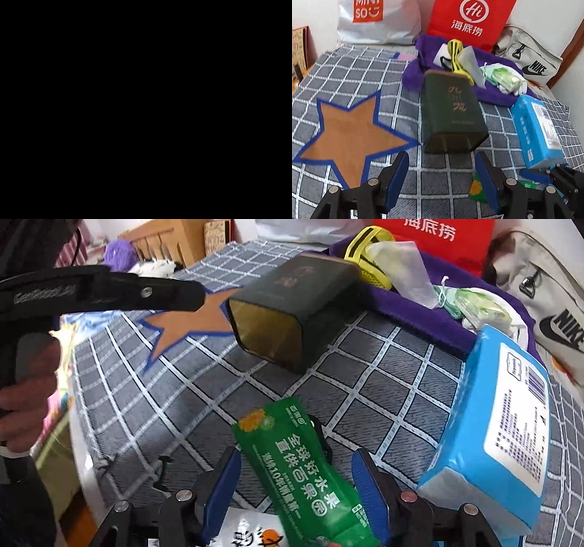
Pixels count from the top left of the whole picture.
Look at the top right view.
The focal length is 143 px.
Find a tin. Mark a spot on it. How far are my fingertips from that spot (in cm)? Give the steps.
Where the fingertips would meet: at (442, 154), depth ≈ 13.1 cm
Tin: at (451, 112), depth ≈ 17.8 cm
Ahead = object depth − fingertip depth = 17.8 − 13.1 = 4.7 cm
Right of the fingertips ≈ 1.2 cm
Down from the fingertips ≈ -4.1 cm
Distance = √(ahead² + right² + down²) = √(4.7² + 1.2² + (-4.1)²) = 6.4 cm
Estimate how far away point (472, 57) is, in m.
0.32
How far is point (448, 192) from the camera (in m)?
0.17
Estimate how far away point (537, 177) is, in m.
0.17
